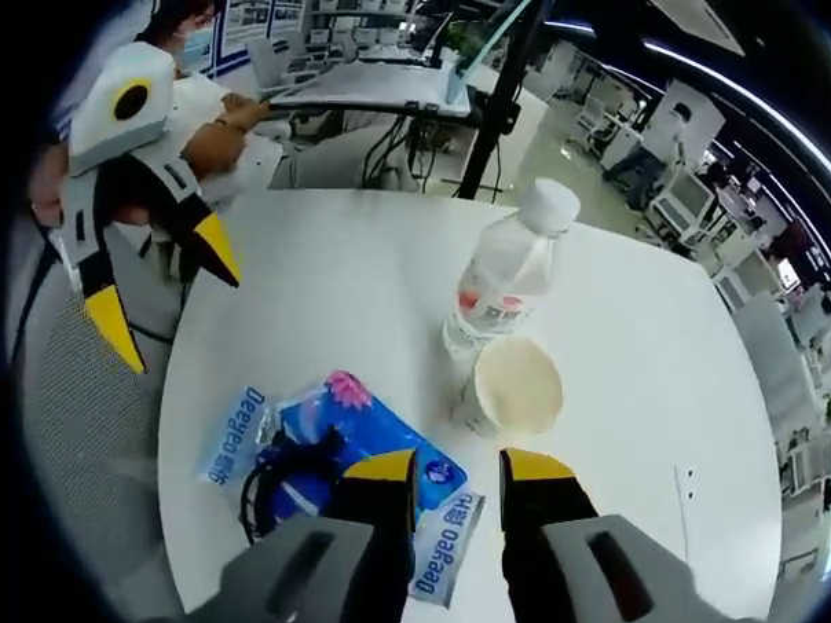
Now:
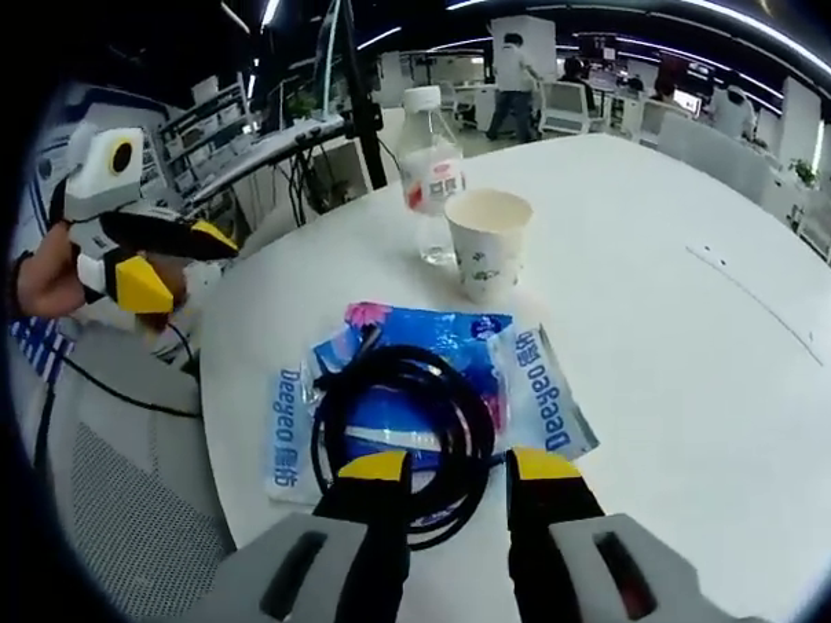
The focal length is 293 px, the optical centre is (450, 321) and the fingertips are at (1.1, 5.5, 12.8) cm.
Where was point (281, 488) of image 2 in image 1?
[211, 483]
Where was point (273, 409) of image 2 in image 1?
[227, 422]
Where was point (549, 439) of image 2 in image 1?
[421, 581]
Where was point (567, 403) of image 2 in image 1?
[451, 573]
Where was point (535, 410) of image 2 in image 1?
[428, 558]
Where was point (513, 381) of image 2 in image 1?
[429, 529]
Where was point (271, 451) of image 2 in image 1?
[214, 455]
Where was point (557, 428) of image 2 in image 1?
[432, 580]
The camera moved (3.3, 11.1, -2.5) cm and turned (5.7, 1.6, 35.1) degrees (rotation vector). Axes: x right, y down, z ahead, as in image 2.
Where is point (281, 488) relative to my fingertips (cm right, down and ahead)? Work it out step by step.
In image 1: (211, 483)
Lens distortion: too large to triangulate
Depth ≈ 14.4 cm
Right of the camera ≈ -11.0 cm
Down from the camera ≈ 11.0 cm
Offset = (right, down, depth) − fingertips = (-11.0, 11.0, 14.4) − (1.1, 5.5, 12.8) = (-12.1, 5.5, 1.6) cm
Between the fingers? no
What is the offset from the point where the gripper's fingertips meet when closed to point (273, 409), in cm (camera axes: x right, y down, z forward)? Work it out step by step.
In image 1: (227, 422)
Lens distortion: too large to triangulate
Depth ≈ 17.0 cm
Right of the camera ≈ -12.3 cm
Down from the camera ≈ 6.1 cm
Offset = (right, down, depth) − fingertips = (-12.3, 6.1, 17.0) − (1.1, 5.5, 12.8) = (-13.4, 0.6, 4.2) cm
Between the fingers? no
